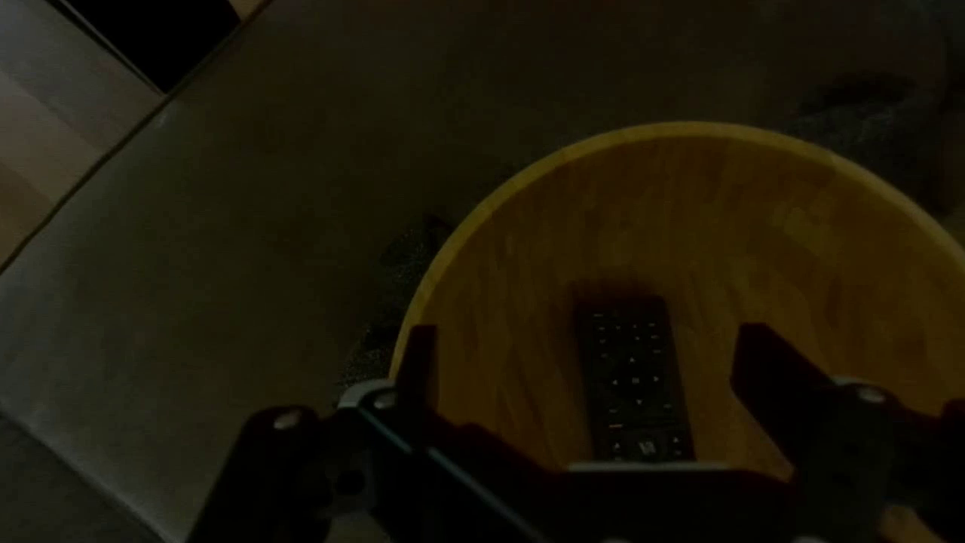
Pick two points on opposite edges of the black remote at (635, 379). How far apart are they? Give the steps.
Actual size ≈ 5.7 cm
Endpoints: (582, 388), (678, 373)
Apparent size = √((678 - 582)² + (388 - 373)²) = 97 px
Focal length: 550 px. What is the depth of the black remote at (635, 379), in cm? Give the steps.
Depth = focal length × actual size / apparent size = 550 × 5.7 / 97 = 32.3 cm
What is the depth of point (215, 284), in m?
0.439
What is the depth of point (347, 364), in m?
0.428
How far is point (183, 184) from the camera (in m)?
0.451
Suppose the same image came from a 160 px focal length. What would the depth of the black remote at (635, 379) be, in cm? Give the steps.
Depth = focal length × actual size / apparent size = 160 × 5.7 / 97 = 9.4 cm
